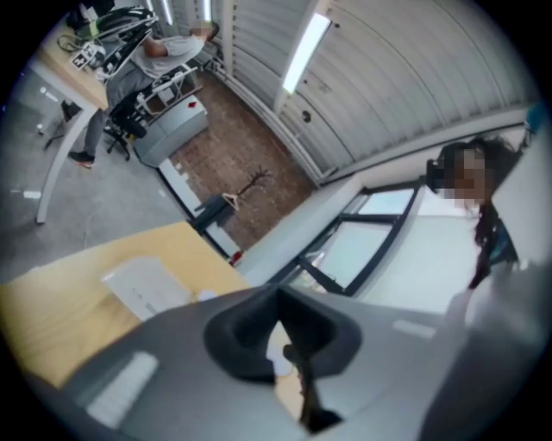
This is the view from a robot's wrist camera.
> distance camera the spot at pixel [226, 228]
Measured from the camera, the spot at pixel [226, 228] is 252.5 centimeters away.
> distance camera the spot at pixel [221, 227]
Measured from the camera, the spot at pixel [221, 227] is 249.5 centimeters away.
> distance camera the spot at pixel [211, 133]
Measured from the camera, the spot at pixel [211, 133] is 234.9 centimeters away.
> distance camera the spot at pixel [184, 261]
Measured from the camera, the spot at pixel [184, 261] is 31.1 centimeters away.
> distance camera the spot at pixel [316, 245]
Measured from the camera, the spot at pixel [316, 245] is 164.7 centimeters away.
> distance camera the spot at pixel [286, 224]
Measured from the camera, the spot at pixel [286, 224] is 227.0 centimeters away.
